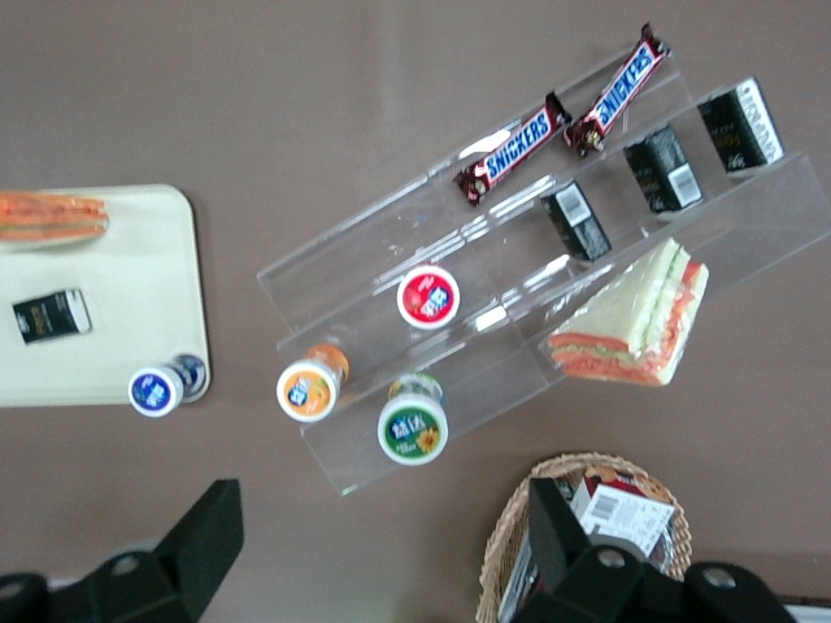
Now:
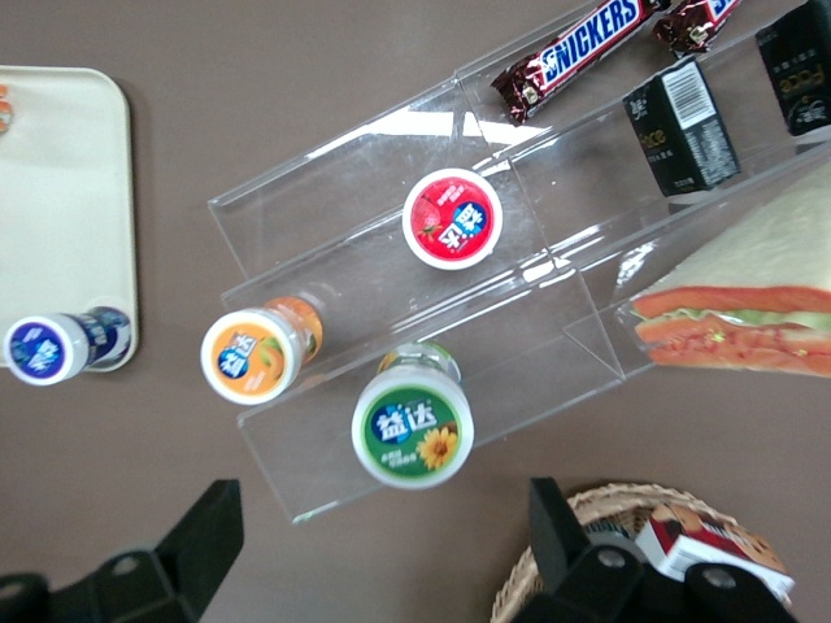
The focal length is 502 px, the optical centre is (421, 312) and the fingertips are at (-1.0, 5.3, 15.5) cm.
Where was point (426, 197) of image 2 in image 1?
[410, 287]
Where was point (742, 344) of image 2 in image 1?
[604, 365]
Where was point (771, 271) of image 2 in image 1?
[608, 327]
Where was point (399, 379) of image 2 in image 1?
[403, 402]
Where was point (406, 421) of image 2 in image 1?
[408, 426]
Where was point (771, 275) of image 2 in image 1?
[608, 329]
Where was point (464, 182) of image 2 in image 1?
[433, 275]
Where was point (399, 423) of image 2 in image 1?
[404, 428]
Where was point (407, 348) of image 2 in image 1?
[406, 379]
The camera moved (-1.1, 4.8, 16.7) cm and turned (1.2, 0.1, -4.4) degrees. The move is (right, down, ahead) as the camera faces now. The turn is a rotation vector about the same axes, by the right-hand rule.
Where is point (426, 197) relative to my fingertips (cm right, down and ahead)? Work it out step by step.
Same point in image 1: (410, 287)
Lens distortion: small
Corrected for the turn = (410, 287) rotated by (-1.2, -0.1, 4.4) degrees = (411, 297)
Parallax in y = 297 - 197 = 100 px
Pixels from centre = 297 - 312 = -15 px
Depth = (focal length * move down - pixels from centre * move ahead) / parallax = (502 * 4.8 - (-15) * 16.7) / 100 = (2409.6 - (-250.5)) / 100 = 2660.1 / 100 = 26.6 cm
Right of the camera = (x - centre x) * depth / focal length = (426 - 421) * 26.6 / 502 = 0.3 cm
Down from the camera = (y - centre y) * depth / focal length = (197 - 312) * 26.6 / 502 = -6.1 cm
Offset = (right, down, depth) - fingertips = (0.3, -6.1, 26.6) - (-1.0, 5.3, 15.5) = (1.3, -11.4, 11.1) cm
Between the fingers? no
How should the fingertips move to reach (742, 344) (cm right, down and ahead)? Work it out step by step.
Same point in image 1: (604, 365)
Lens distortion: small
Corrected for the turn = (604, 365) rotated by (-1.2, -0.1, 4.4) degrees = (598, 390)
Parallax in x = 598 - 742 = -144 px
Pixels from centre = 598 - 421 = 177 px
Depth = (focal length * move right - pixels from centre * move ahead) / parallax = (502 * (-1.1) - 177 * 16.7) / (-144) = (-552.2 - 2955.9) / (-144) = -3508.1 / (-144) = 24.4 cm
Right of the camera ≈ 15.8 cm
Down from the camera ≈ 1.6 cm
Offset = (right, down, depth) - fingertips = (15.8, 1.6, 24.4) - (-1.0, 5.3, 15.5) = (16.8, -3.7, 8.9) cm
Between the fingers? no
